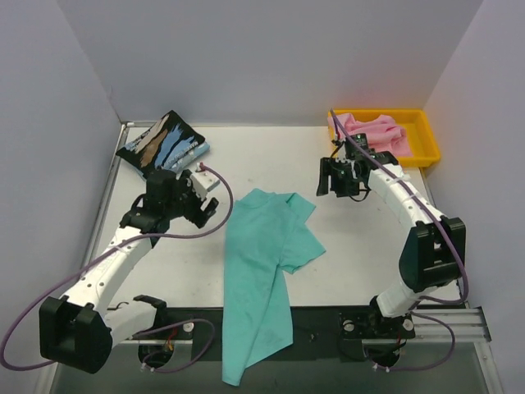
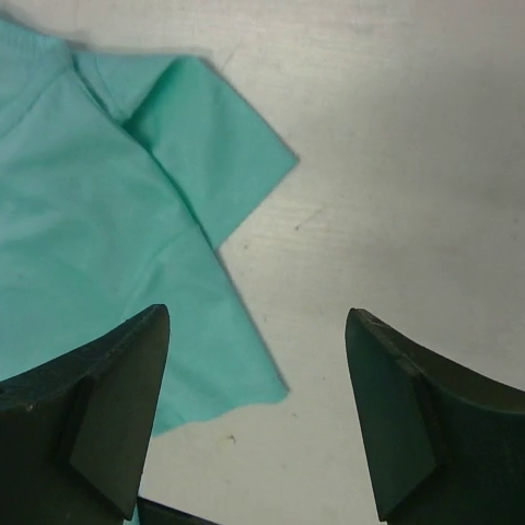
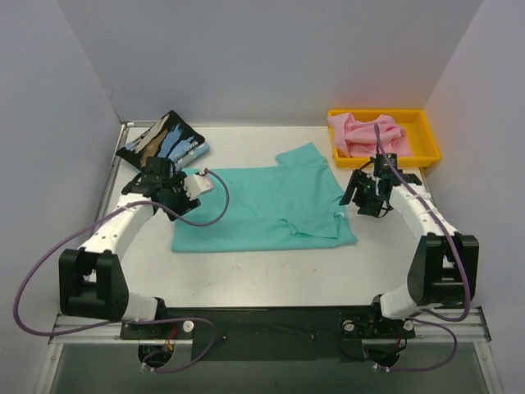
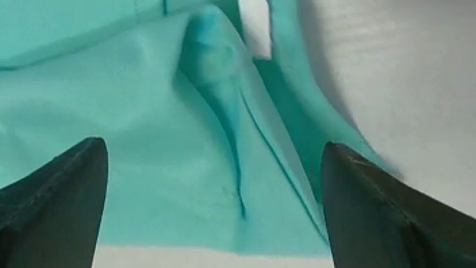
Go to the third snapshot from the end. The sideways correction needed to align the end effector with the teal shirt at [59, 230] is 14.4 cm to the left.
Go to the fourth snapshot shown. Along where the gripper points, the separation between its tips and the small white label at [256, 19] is 8.0 cm.
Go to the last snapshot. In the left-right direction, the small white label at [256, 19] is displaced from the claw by 1.7 cm to the right.
